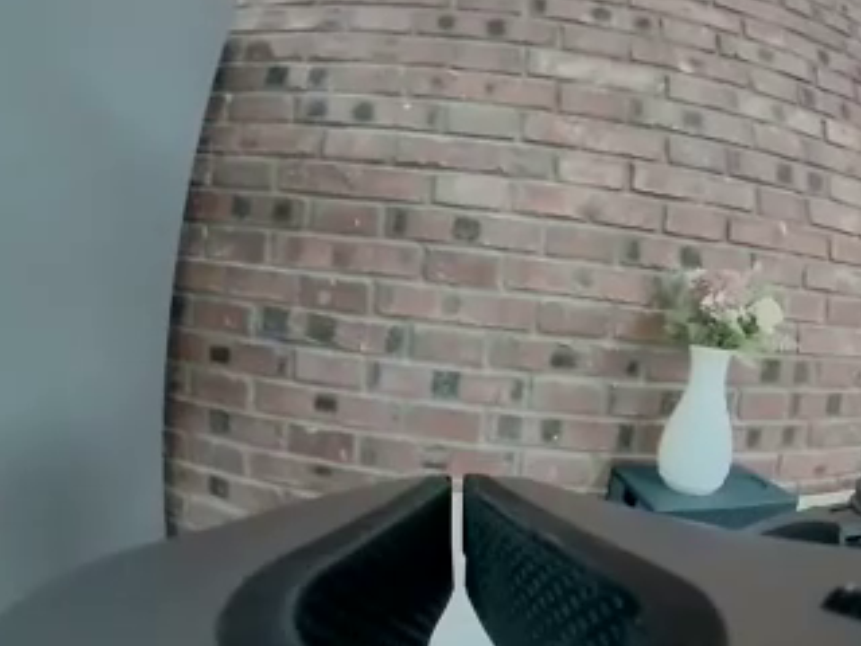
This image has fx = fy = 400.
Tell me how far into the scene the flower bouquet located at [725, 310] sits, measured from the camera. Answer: The distance from the camera to the flower bouquet located at [725, 310] is 46.4 cm.
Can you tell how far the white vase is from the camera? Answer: The distance between the lens and the white vase is 49.6 cm.
